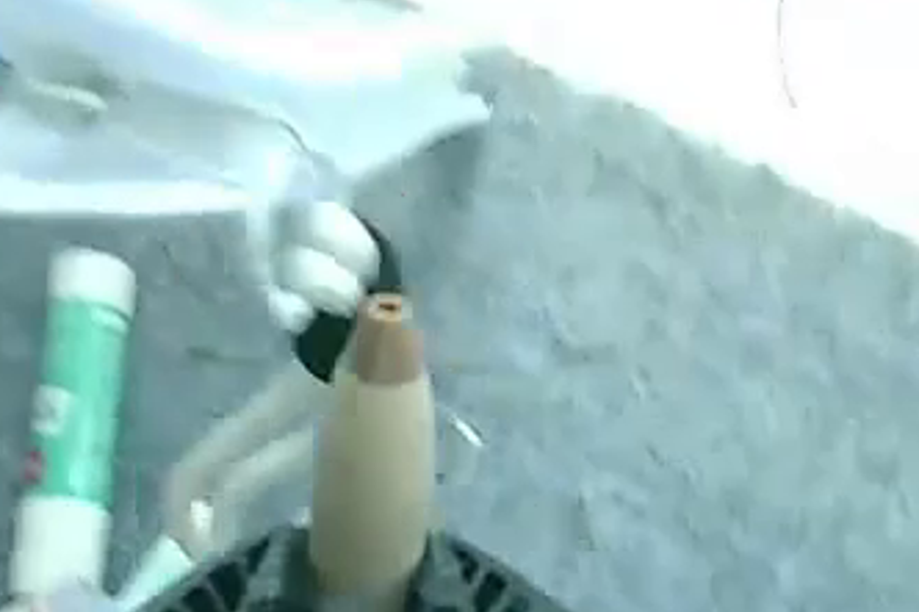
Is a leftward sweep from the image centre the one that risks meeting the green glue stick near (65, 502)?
yes
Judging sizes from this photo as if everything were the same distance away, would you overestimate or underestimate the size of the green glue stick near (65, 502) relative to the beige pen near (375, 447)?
underestimate
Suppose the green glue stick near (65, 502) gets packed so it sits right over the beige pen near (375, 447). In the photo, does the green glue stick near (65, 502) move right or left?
right
